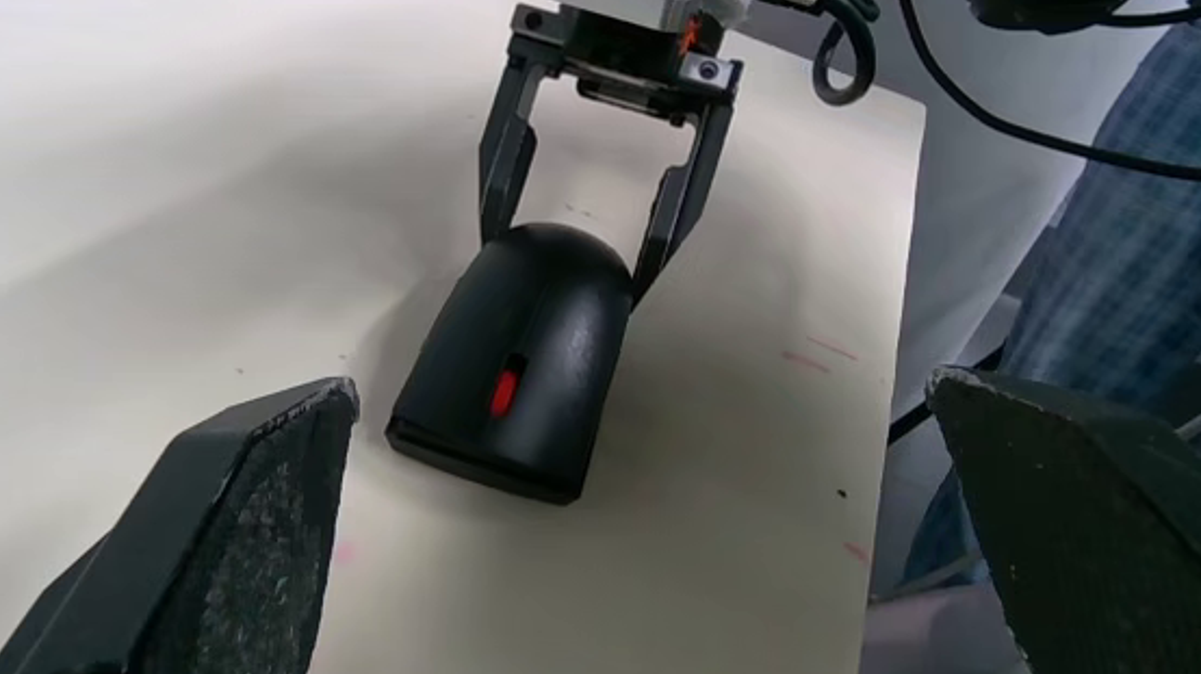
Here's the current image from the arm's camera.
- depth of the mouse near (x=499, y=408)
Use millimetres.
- about 223 millimetres
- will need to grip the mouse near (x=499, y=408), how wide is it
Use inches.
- about 2.1 inches
